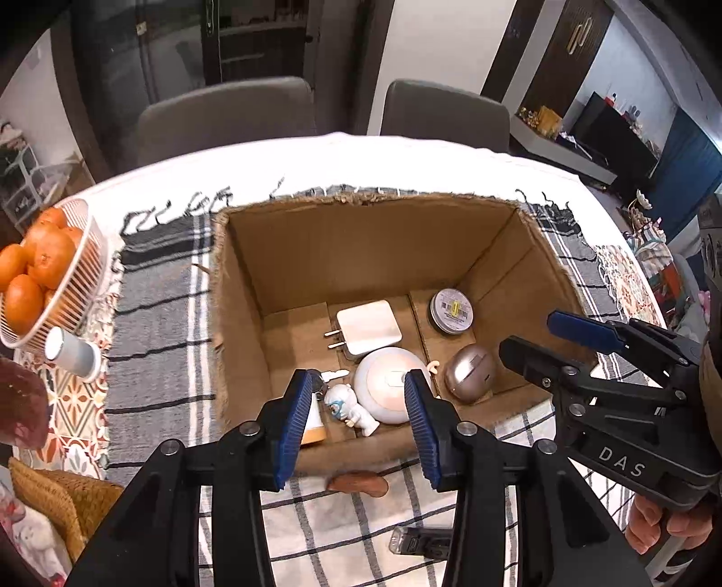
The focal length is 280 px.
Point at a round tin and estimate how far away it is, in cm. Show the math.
Location: (451, 311)
Edge pixels: (436, 293), (464, 331)
Apparent size = √((464 − 436)² + (331 − 293)²) = 47 px
Actual size ≈ 4.9 cm
Depth = focal length × actual size / apparent size = 280 × 4.9 / 47 = 29.2 cm
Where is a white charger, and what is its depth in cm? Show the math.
Location: (368, 327)
Edge pixels: (351, 307), (370, 352)
Apparent size = √((370 − 351)² + (352 − 307)²) = 49 px
Actual size ≈ 4.6 cm
Depth = focal length × actual size / apparent size = 280 × 4.6 / 49 = 26.3 cm
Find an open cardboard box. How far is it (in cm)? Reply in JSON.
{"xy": [361, 198], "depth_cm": 16.7}
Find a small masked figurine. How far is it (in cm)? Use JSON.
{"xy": [349, 406], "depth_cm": 22.0}
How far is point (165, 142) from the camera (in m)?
0.370
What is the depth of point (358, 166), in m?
0.420
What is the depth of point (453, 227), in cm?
21.1
